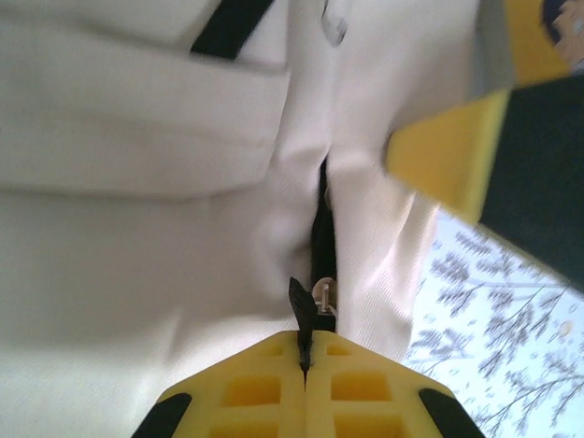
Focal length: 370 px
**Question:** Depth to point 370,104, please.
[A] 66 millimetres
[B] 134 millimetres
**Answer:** B

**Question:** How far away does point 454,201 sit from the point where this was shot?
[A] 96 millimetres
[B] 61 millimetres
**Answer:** A

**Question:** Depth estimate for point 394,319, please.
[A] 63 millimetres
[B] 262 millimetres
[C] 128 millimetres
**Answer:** C

